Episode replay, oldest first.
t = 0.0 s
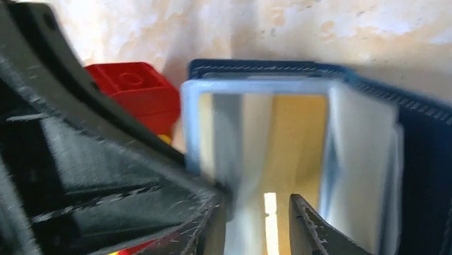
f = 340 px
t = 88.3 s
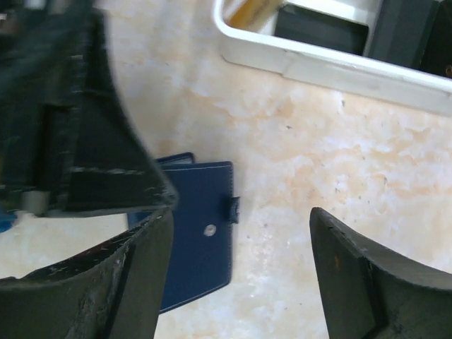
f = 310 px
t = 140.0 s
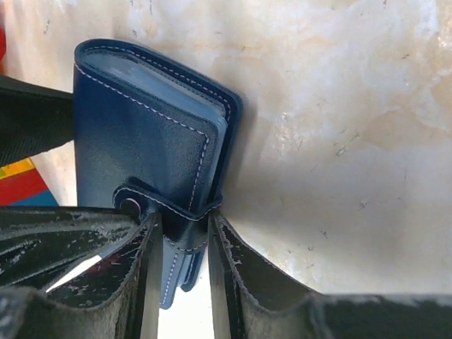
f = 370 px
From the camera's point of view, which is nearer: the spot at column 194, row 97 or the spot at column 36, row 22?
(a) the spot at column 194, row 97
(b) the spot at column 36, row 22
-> a
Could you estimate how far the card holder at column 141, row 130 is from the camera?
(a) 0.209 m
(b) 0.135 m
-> b
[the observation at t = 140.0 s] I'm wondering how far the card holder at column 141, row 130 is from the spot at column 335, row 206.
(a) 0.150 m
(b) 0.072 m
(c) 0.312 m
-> b
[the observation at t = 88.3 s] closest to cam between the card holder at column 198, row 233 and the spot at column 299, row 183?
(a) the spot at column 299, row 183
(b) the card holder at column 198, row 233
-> b
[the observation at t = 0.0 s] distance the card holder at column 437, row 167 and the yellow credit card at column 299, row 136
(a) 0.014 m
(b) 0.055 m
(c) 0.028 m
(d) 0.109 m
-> b
